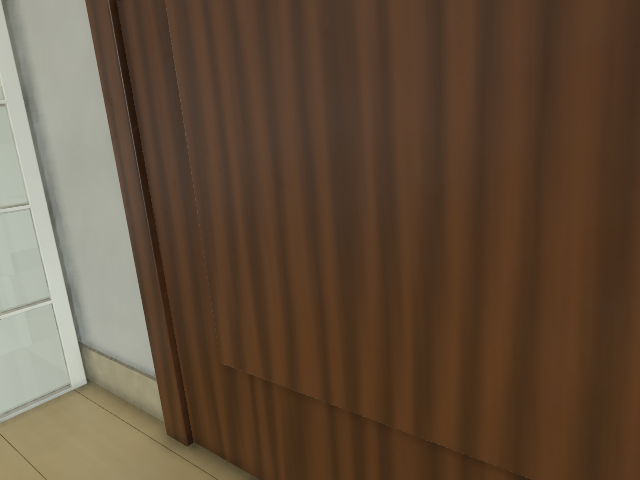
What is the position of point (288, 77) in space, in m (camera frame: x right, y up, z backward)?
(-0.034, 0.177, -0.516)

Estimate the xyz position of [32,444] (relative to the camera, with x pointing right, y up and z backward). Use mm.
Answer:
(-556, -396, -915)

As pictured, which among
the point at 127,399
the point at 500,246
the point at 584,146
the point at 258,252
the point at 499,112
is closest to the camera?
the point at 584,146

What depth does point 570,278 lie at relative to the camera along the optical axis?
1.243ft

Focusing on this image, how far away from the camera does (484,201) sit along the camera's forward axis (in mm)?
409

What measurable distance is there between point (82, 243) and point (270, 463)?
625 millimetres

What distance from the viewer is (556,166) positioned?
0.366 metres

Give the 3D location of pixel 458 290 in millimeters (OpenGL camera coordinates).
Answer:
(130, -47, -445)

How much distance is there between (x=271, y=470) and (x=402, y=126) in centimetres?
56.0

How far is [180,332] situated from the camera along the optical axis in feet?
2.635

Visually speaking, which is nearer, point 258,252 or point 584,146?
point 584,146

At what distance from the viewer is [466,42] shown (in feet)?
1.273

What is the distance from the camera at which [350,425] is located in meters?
0.590

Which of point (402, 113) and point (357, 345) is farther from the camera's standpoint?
point (357, 345)

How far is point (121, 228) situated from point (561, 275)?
0.767m

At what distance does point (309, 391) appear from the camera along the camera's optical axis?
614 millimetres

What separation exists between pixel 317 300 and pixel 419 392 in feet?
0.508

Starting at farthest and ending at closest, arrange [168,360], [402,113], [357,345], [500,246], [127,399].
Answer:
[127,399] > [168,360] > [357,345] > [402,113] > [500,246]

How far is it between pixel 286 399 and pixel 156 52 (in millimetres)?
521

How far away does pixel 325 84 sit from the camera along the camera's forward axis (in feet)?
1.597

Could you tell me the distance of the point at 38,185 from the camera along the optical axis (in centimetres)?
102.4

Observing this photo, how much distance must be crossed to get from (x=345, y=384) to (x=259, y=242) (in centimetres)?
20.6

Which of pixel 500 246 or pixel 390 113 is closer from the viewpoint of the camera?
pixel 500 246
